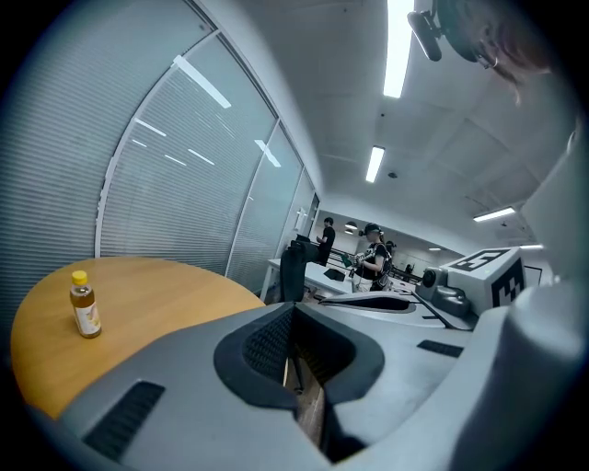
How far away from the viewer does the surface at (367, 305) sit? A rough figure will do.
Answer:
About 5 in.
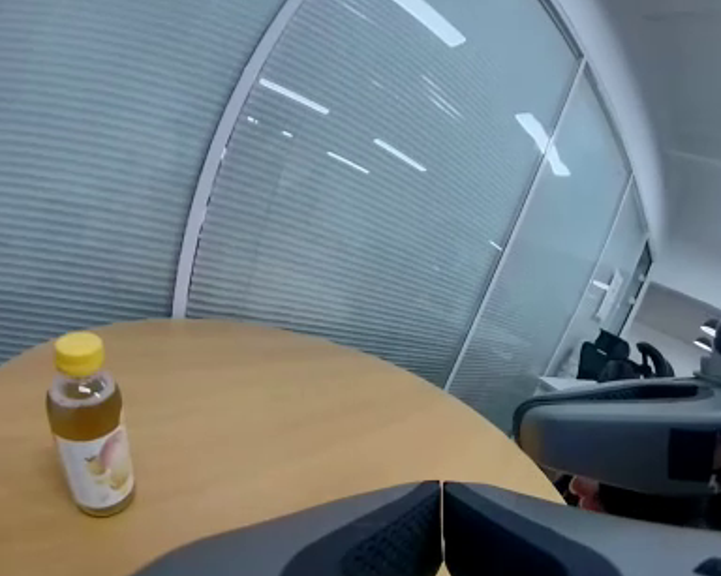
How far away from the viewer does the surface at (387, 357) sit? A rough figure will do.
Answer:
About 42 in.
